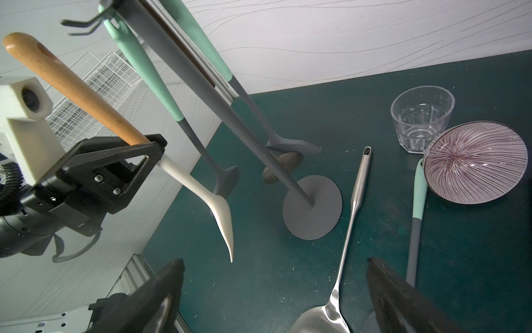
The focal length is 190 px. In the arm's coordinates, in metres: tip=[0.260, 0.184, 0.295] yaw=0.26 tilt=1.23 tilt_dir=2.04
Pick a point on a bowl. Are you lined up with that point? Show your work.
Bowl: at (475, 164)
Where the gripper would land if lowered straight down: (367, 314)
Error right in the picture ≈ 0.200 m
Error up in the picture ≈ 0.151 m
Picture right, in the arm's axes = (cos(yaw), sin(yaw)) = (cos(0.26), sin(0.26)) = (0.966, 0.257)
Picture up, in the arm's axes = (-sin(yaw), cos(yaw)) = (-0.257, 0.966)
Move = error right × picture right + error up × picture up = 0.200 × (0.966, 0.257) + 0.151 × (-0.257, 0.966) = (0.154, 0.197) m
New position = tip + move = (0.260, 0.184) + (0.154, 0.197) = (0.414, 0.381) m
Distance to move = √(0.154² + 0.197²) = 0.250 m
Lined up (within 0.02 m)? 0.250 ≥ 0.02, so no
